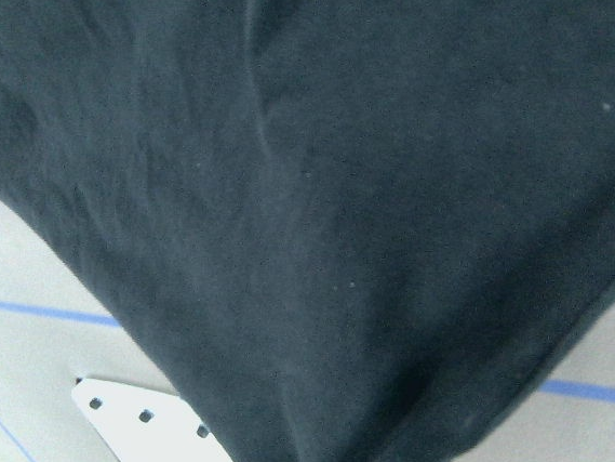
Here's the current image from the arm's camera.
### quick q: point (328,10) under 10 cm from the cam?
no

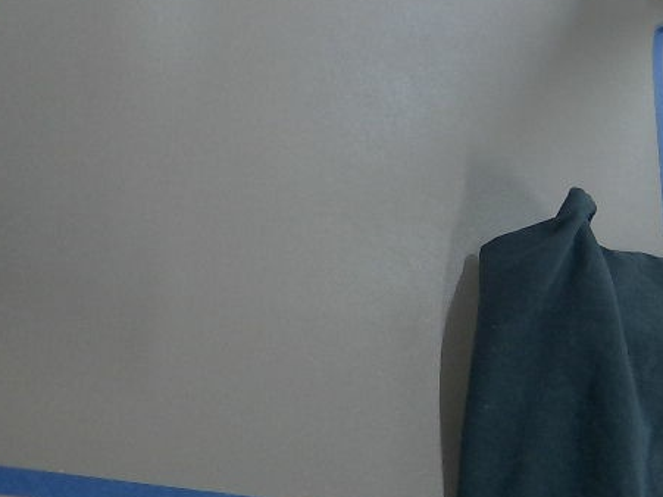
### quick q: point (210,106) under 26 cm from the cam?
no

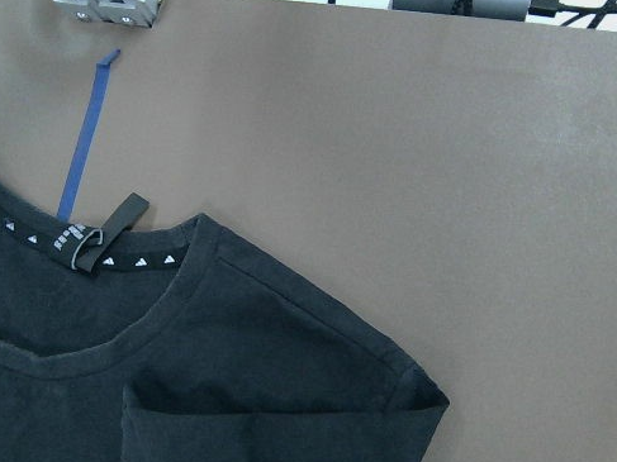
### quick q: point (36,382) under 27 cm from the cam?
no

